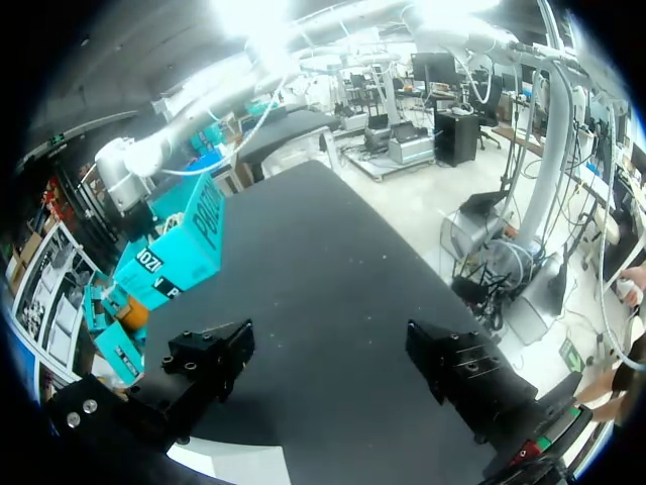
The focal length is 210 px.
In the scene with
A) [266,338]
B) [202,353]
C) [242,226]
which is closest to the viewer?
[202,353]

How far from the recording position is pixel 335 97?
346.8 centimetres

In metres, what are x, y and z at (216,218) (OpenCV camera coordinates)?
(-0.337, -0.091, 0.569)

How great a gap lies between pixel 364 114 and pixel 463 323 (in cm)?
332.3

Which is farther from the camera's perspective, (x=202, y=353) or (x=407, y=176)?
(x=407, y=176)

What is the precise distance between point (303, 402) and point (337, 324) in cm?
13.1

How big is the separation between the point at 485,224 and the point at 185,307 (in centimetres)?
124.6

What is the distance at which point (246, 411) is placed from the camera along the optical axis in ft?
0.778

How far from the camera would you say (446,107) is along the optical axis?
1.557m

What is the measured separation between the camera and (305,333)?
0.315 meters

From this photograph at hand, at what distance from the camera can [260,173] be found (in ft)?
4.238

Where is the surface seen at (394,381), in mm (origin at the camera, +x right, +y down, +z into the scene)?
(85, 174, 233)

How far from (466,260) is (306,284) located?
927 millimetres

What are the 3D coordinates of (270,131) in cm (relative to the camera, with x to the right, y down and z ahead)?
(-47.5, -93.7, 147.5)

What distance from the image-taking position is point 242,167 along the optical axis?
138.6 centimetres

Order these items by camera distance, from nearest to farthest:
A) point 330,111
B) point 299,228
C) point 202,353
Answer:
point 202,353, point 299,228, point 330,111

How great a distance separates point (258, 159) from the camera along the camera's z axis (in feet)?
3.947

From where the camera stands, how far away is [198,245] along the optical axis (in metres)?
0.402

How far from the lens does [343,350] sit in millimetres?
282

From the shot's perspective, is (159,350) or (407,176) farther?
(407,176)

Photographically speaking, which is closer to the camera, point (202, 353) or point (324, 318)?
point (202, 353)

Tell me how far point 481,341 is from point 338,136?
3.373 m

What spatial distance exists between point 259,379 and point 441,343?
0.300m
